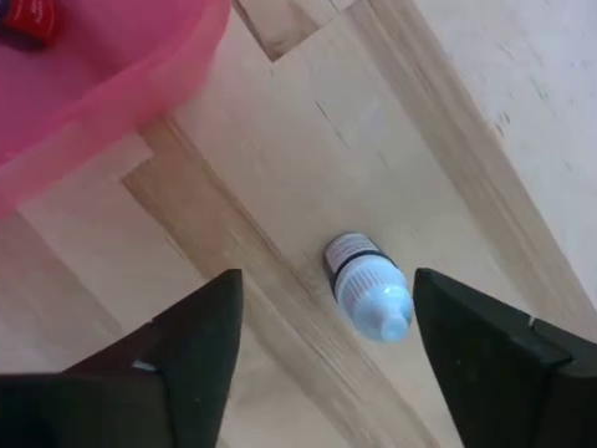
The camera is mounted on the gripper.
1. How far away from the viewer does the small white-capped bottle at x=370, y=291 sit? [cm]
9.1 cm.
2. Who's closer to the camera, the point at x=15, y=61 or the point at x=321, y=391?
The point at x=15, y=61.
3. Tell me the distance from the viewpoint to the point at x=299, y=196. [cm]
12.7 cm.
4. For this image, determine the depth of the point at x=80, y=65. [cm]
11.4 cm.
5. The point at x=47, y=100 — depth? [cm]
11.6 cm.
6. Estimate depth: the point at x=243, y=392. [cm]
13.9 cm.
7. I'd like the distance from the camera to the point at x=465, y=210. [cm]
13.4 cm.
